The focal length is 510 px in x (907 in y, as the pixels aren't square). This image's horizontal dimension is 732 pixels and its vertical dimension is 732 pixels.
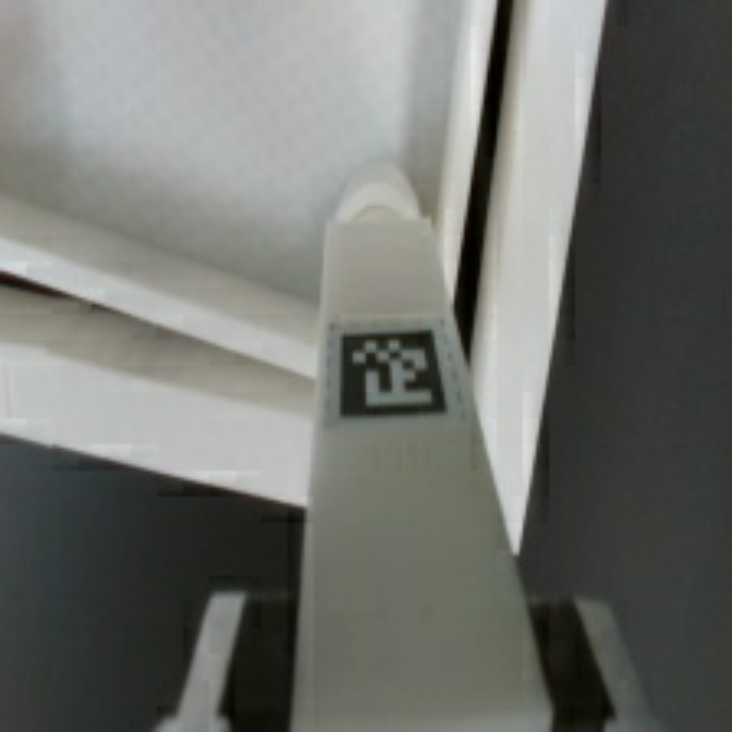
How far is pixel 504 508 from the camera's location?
186mm

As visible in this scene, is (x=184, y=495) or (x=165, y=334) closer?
(x=165, y=334)

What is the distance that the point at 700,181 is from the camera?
7.44 inches

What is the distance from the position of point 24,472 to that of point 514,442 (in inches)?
8.25

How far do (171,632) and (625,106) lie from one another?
22.9cm

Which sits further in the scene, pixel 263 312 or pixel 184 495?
pixel 184 495

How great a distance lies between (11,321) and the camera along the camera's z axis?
0.189m

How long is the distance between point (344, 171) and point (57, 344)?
0.357 ft

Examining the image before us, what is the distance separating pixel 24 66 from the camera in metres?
0.190

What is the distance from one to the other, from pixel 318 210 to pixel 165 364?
0.210 feet

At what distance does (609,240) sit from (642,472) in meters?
0.059

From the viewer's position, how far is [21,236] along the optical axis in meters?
0.186

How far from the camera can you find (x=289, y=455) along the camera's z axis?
184 mm

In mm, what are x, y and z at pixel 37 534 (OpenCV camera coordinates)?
(-152, 45, 235)

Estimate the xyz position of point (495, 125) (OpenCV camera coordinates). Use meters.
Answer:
(0.044, -0.047, 0.185)

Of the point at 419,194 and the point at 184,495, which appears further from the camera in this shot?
the point at 184,495

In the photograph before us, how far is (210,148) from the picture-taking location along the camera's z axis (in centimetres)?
19.3

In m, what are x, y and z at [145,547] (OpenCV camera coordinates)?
(-0.102, 0.048, 0.234)

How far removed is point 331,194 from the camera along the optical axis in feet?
0.636

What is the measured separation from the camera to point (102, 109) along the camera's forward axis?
7.55 inches

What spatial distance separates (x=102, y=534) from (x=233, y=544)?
0.059 m
